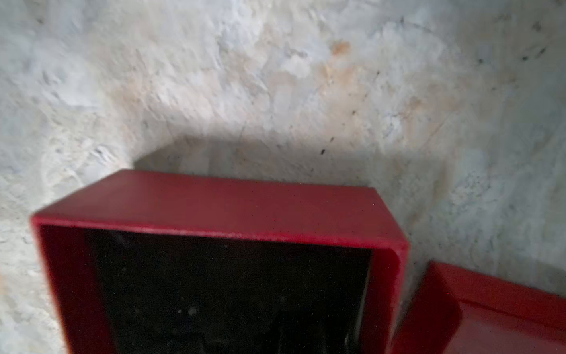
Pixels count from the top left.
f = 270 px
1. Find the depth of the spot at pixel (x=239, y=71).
approximately 7.6 centimetres
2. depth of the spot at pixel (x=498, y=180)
approximately 7.8 centimetres
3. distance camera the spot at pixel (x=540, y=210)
approximately 8.0 centimetres
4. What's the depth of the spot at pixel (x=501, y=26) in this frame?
approximately 6.7 centimetres
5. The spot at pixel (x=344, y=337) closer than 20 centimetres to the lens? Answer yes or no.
yes
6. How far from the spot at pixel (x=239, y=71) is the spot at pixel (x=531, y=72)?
approximately 7.9 centimetres
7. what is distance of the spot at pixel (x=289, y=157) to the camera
approximately 8.2 centimetres
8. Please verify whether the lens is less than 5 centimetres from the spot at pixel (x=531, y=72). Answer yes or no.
no
